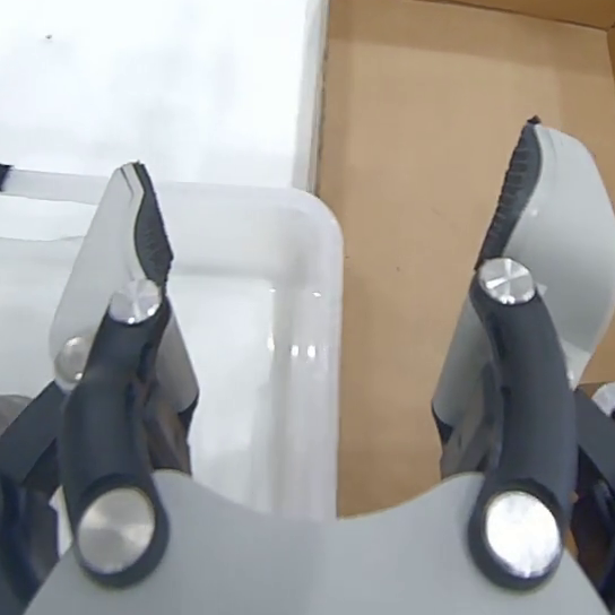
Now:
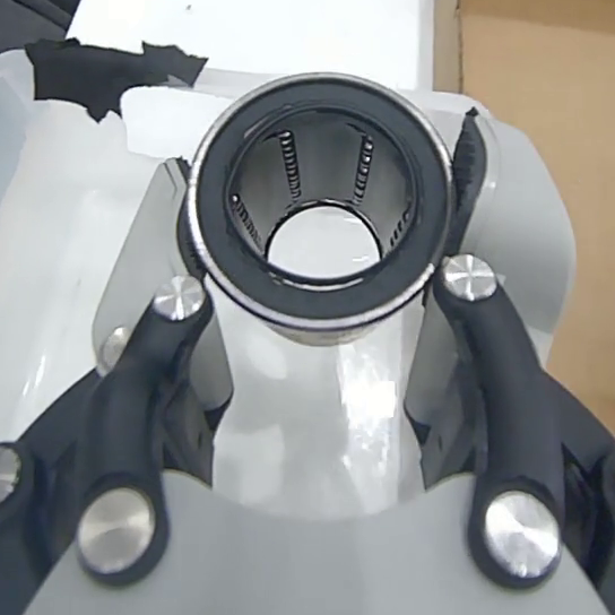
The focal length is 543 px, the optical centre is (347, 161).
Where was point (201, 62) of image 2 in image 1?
[4, 168]
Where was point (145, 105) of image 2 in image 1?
out of view
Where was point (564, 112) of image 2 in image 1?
[449, 148]
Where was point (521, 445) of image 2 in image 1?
on the gripper
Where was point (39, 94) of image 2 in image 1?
out of view
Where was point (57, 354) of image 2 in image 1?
out of view
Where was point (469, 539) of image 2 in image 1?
on the gripper
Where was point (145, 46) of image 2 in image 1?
out of view
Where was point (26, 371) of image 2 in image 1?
out of view
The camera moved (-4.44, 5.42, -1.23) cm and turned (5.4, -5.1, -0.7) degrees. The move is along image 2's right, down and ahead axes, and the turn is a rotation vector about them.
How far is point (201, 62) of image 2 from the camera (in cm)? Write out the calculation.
In image 1: (4, 168)
Lens distortion: small
Corrected for the turn = (4, 168) rotated by (-5.4, 5.1, 0.7) degrees = (66, 214)
Disparity in y = 214 - 62 = 152 px
Pixels from centre = 214 - 161 = 53 px
Depth = (focal length × move down - pixels from centre × move ahead) / disparity = (543 × 5.42 - 53 × (-1.23)) / 152 = (2943.06 - (-65.19)) / 152 = 3008.25 / 152 = 19.8 cm
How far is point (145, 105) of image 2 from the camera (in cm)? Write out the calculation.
In image 1: out of view, so can't triangulate
Depth ≈ 21.9 cm
